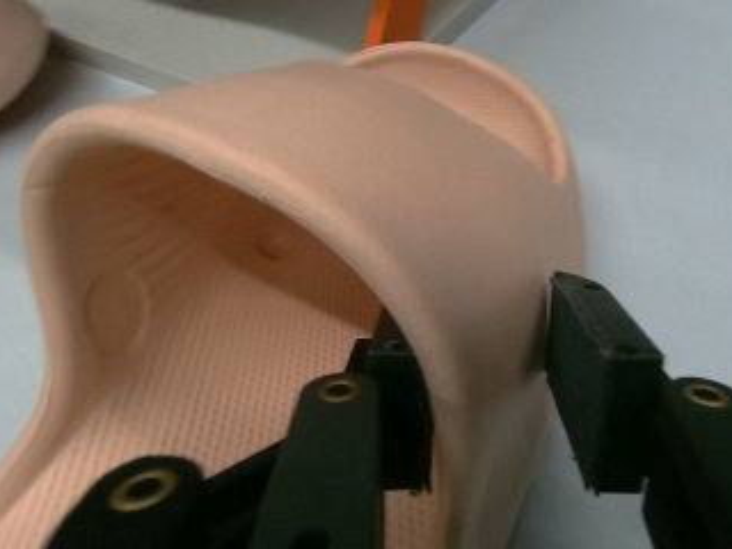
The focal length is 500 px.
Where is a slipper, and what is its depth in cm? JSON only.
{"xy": [399, 131], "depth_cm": 7.2}
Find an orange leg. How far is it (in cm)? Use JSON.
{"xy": [401, 30], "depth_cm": 20.5}
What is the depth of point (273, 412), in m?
0.108
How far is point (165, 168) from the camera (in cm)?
9.8
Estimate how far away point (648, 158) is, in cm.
19.5
